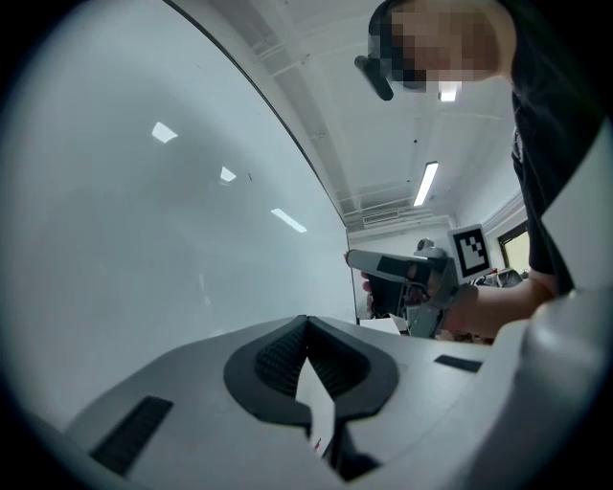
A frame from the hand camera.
Which one's further back, the point at (413, 213) or the point at (336, 237)? Return JSON.
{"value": "point at (413, 213)"}
How far into the scene is the point at (333, 145), counting from the camera in m? Return JSON.
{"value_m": 2.1}
depth check: the point at (328, 139) vs the point at (433, 189), which is farther
Return JSON.
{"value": "point at (433, 189)"}
Along the viewing direction, how far away is the point at (292, 173) in m? Return JSON.
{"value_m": 0.3}
What's the camera's distance to the point at (393, 194) in m? Return JSON.
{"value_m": 3.3}
